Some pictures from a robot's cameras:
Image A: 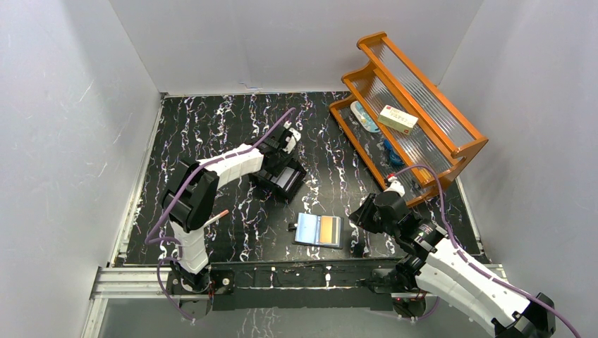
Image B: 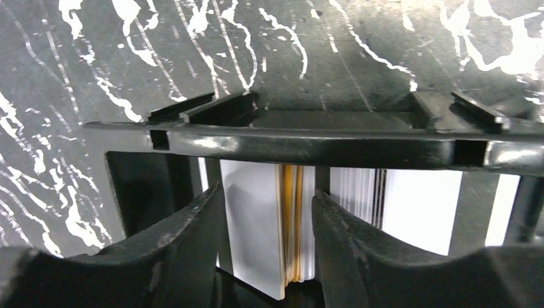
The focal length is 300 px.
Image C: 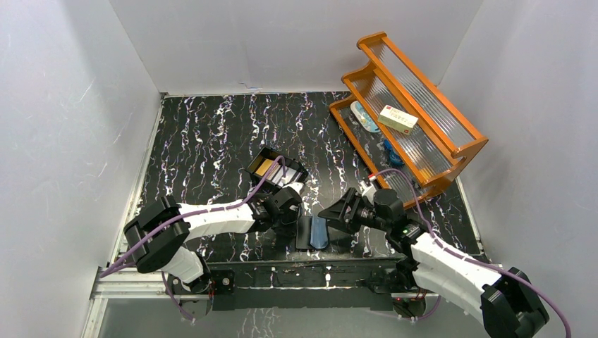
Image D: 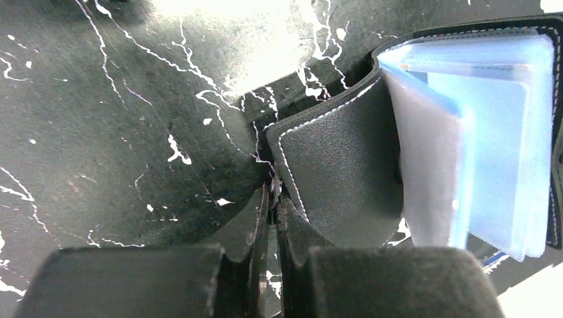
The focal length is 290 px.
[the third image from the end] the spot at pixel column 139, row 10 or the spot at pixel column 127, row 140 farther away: the spot at pixel column 139, row 10
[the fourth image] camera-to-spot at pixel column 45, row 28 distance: 0.099m
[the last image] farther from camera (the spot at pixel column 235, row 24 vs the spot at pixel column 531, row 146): the spot at pixel column 235, row 24
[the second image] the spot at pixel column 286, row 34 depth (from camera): 0.151m
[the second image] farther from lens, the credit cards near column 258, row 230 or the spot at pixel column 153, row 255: the credit cards near column 258, row 230
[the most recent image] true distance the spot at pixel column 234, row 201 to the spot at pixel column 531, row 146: 0.120m
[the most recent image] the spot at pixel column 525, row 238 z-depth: 0.101m
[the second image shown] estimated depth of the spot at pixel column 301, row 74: 0.155m
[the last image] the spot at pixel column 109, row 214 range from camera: 0.132m
